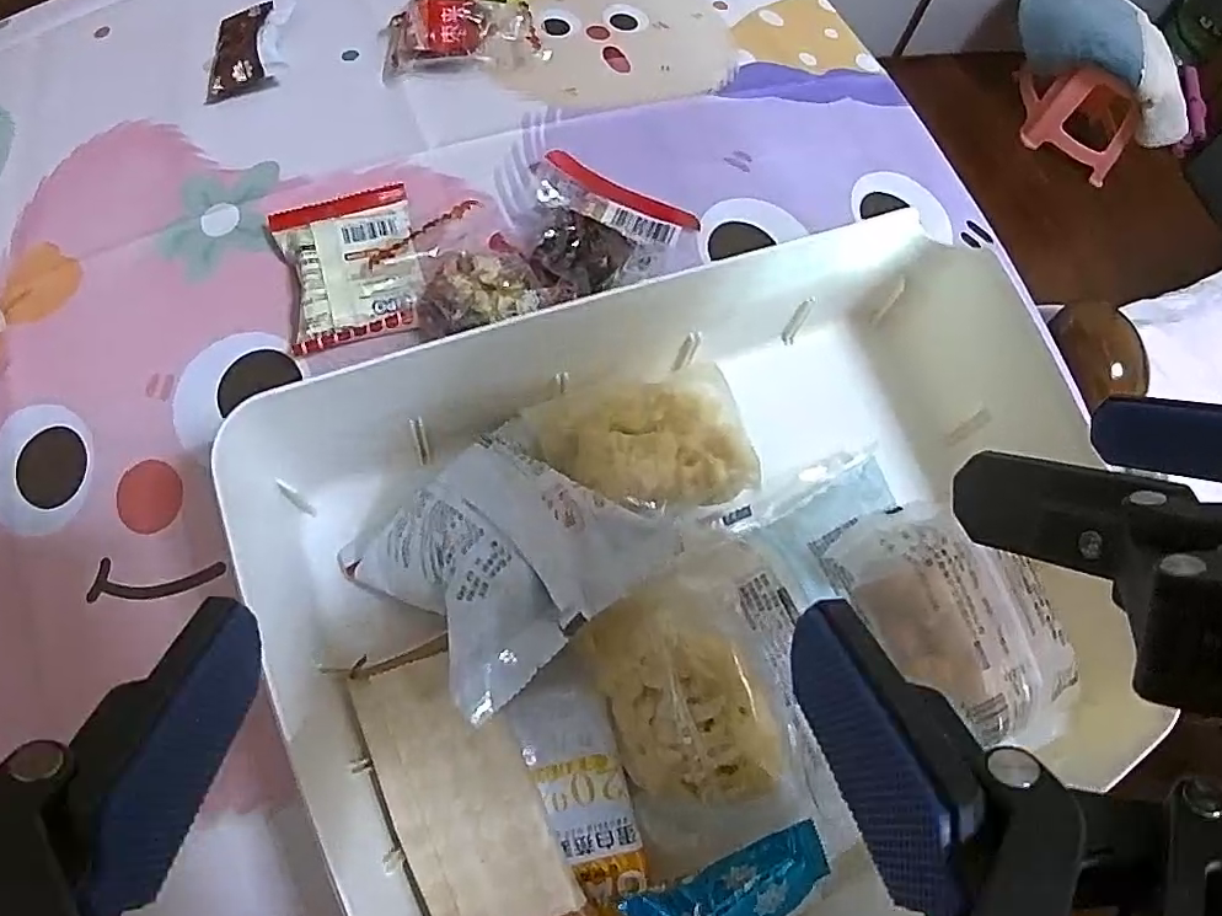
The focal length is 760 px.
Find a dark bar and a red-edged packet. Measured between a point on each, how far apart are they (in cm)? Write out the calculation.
Dark bar: at (242, 51), depth ≈ 41.6 cm
Red-edged packet: at (344, 269), depth ≈ 34.1 cm
Offset in the image plane ≈ 18.5 cm
Depth offset = 41.6 - 34.1 = 7.5 cm
Distance = √(offset in the image plane² + depth offset²) = √(18.5² + 7.5²) = 20.0 cm
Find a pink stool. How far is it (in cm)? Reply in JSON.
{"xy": [1061, 102], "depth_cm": 123.2}
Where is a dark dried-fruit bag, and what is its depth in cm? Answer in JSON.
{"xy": [596, 232], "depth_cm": 35.2}
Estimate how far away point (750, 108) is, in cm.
41.2
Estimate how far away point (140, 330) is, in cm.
34.2
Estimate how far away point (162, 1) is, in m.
0.44
